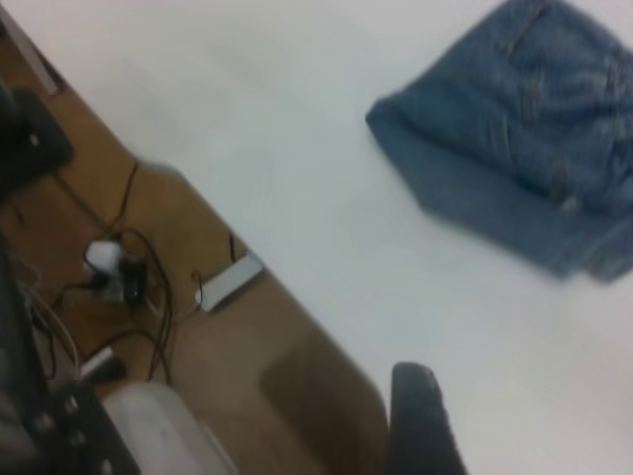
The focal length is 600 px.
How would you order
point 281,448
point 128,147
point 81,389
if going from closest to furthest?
point 81,389 → point 128,147 → point 281,448

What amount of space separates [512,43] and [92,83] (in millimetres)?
444

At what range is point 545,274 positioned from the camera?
1.599ft

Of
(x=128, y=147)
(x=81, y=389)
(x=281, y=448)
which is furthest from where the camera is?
(x=281, y=448)

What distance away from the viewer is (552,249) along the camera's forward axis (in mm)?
476

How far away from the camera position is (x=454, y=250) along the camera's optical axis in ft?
1.669

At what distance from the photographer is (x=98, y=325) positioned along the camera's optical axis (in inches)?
54.14

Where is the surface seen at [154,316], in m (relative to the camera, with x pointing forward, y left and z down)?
(1.371, 0.355, 0.168)

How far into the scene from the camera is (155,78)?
664 mm

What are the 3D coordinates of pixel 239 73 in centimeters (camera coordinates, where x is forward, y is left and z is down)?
(64.9, 7.6, -18.1)

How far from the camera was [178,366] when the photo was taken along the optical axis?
4.272 feet

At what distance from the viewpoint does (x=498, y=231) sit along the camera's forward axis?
0.497 metres

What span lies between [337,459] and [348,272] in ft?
2.510

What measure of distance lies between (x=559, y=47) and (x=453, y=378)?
0.319 metres

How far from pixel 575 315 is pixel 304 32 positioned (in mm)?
410

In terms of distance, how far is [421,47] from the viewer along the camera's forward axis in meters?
0.633

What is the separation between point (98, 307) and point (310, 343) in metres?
0.506

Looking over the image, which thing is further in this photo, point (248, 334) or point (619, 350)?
point (248, 334)

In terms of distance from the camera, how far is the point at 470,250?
507 millimetres

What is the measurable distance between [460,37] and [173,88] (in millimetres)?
309

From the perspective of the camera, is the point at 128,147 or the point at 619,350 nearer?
the point at 619,350

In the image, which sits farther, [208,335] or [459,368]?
[208,335]

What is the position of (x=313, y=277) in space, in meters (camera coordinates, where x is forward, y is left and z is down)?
(0.514, -0.002, 0.030)
